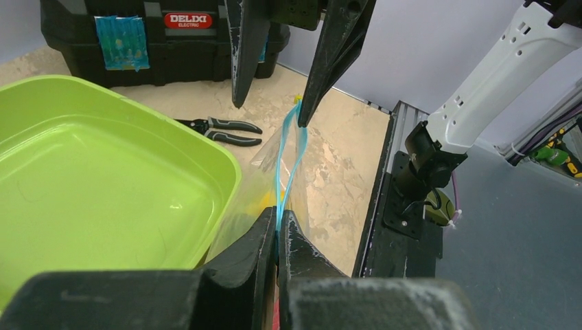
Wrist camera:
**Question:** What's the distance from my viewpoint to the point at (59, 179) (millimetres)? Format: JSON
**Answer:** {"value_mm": 418}

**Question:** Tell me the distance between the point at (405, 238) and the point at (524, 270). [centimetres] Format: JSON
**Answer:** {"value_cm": 22.9}

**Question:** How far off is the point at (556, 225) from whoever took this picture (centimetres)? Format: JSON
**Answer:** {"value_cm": 61.7}

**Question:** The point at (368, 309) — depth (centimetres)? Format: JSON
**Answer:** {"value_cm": 3.0}

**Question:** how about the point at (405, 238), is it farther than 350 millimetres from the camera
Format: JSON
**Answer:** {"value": true}

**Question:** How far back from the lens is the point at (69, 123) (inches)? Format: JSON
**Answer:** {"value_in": 18.7}

